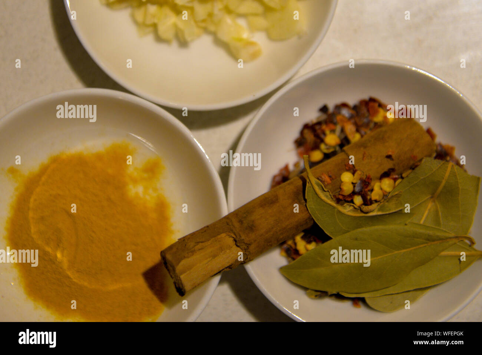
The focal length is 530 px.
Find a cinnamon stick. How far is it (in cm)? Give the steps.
Position in the image: (280, 207)
Endpoints: (170, 273), (422, 128)
Size in the image = √((422 − 170)² + (273 − 128)²) = 291 px
Real size ≈ 8.2 cm
Depth = focal length × real size / size in the image = 530 × 8.2 / 291 = 14.9 cm
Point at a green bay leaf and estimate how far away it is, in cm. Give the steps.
Position in the image: (382, 263)
Endpoints: (284, 275), (465, 237)
Size in the image = √((465 − 284)² + (275 − 237)²) = 185 px
Real size ≈ 5.2 cm
Depth = focal length × real size / size in the image = 530 × 5.2 / 185 = 14.9 cm
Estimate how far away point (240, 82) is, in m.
0.170
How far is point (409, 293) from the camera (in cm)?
16.0
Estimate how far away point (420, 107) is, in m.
0.171
